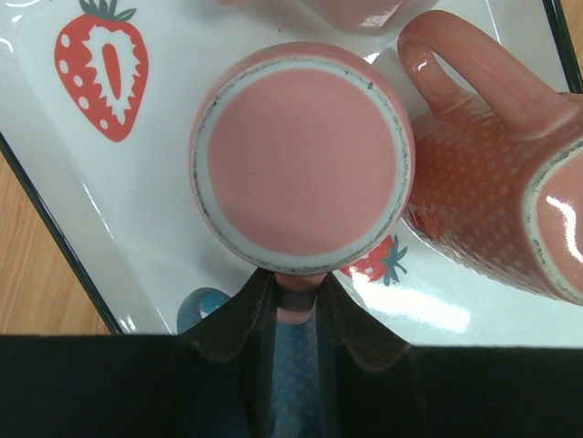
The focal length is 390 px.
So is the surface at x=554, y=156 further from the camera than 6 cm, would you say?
yes

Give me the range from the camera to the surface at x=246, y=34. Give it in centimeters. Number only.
19.2

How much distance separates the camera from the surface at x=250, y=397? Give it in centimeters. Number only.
6.3

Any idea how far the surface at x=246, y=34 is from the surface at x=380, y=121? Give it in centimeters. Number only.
12.0

